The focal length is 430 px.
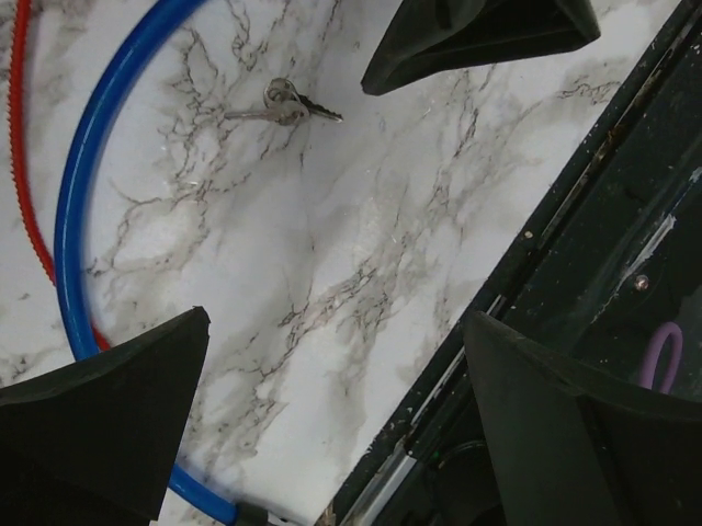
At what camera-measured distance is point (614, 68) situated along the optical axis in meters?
0.26

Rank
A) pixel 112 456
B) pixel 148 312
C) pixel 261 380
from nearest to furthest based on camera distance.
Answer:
pixel 112 456 < pixel 148 312 < pixel 261 380

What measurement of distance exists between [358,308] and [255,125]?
0.416 feet

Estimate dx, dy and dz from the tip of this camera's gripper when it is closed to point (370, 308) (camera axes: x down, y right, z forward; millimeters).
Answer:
(7, 17, 131)

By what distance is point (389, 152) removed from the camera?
25.3 centimetres

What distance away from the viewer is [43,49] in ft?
0.69

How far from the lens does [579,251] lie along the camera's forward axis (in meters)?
0.29

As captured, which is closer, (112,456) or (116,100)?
(112,456)

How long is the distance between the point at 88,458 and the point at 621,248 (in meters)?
0.33

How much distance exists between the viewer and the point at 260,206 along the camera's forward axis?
250mm

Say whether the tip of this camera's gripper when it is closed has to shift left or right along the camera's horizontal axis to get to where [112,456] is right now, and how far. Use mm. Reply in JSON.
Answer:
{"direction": "left", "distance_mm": 46}

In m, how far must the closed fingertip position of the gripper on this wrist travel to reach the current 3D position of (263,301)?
0.13

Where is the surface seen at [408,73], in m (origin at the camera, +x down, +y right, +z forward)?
(-0.071, 0.020, 0.155)

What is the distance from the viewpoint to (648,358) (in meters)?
0.33

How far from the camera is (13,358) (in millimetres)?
251

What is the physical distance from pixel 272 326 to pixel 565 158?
0.21 meters

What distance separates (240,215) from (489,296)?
0.17 metres

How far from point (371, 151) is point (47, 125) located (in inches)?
6.77

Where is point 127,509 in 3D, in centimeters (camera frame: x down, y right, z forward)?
(5.5, -5.2, 9.8)

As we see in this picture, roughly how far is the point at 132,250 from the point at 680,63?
35.5cm

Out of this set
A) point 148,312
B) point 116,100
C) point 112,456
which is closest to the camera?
point 112,456

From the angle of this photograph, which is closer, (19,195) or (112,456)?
(112,456)

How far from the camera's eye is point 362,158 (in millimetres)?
252

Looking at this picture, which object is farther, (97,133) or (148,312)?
(148,312)

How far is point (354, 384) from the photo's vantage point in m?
0.29

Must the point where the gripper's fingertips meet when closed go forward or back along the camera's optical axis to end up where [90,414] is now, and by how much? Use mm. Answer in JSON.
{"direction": "back", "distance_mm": 65}

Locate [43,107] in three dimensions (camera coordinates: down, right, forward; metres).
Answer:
(-0.082, -0.159, 0.218)
